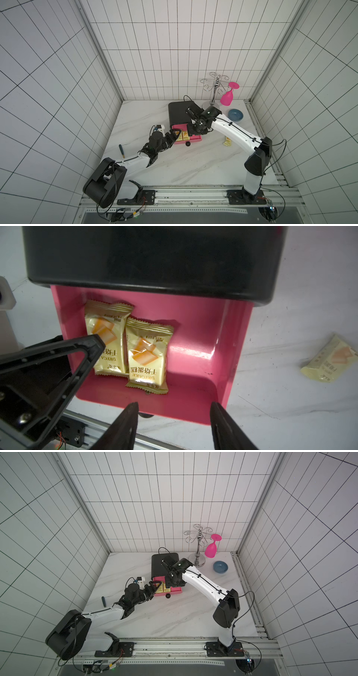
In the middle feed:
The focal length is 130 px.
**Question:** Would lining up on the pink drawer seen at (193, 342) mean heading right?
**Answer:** Yes.

